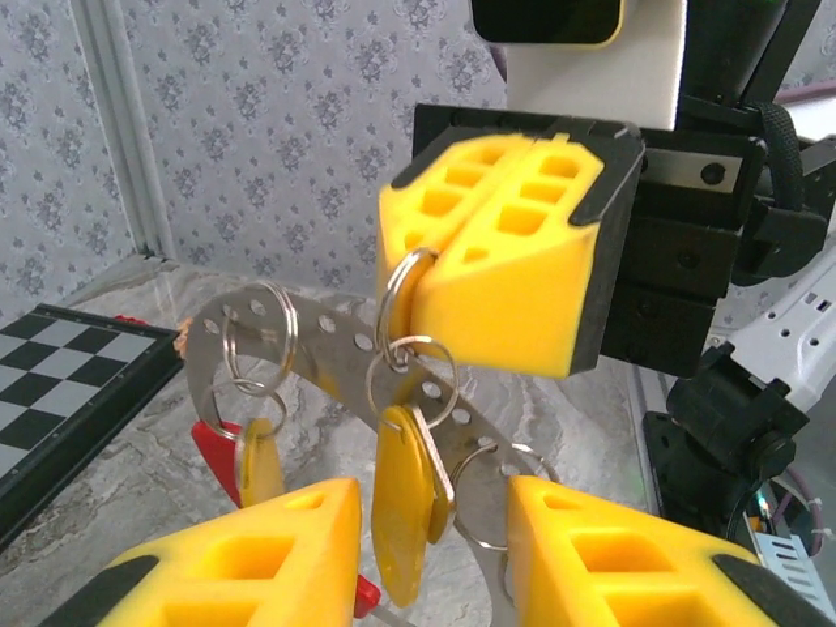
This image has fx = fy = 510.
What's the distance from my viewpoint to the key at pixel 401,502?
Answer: Approx. 4.1 inches
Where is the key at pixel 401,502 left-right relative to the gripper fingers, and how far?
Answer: 0.2 inches to the left
